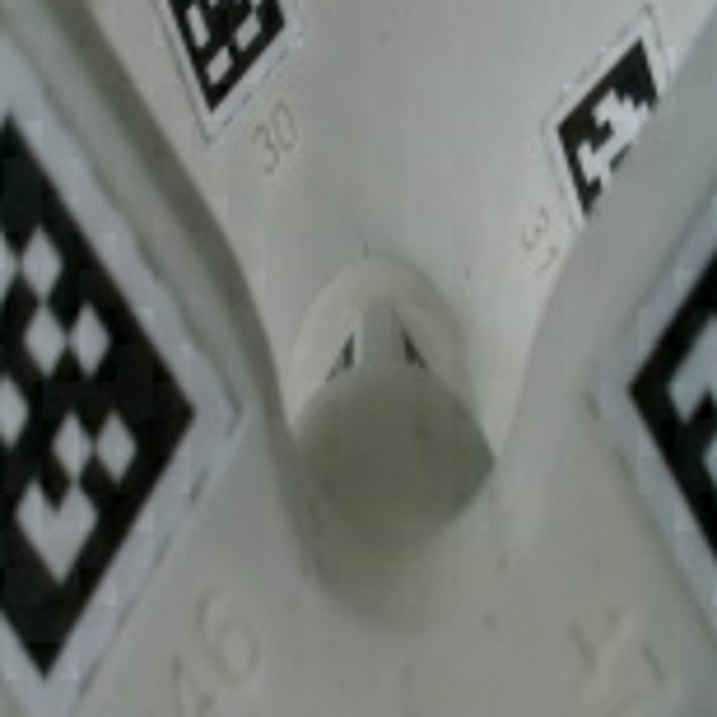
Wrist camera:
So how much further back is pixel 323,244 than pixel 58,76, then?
9.3 centimetres
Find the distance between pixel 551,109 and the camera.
13.7 centimetres
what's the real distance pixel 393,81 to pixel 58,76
9.4 centimetres
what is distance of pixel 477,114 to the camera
13.7 centimetres
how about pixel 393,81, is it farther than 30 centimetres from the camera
No
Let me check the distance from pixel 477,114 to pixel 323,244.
3.2 centimetres
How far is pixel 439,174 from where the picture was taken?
13.9 centimetres
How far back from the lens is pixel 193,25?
13.4 centimetres
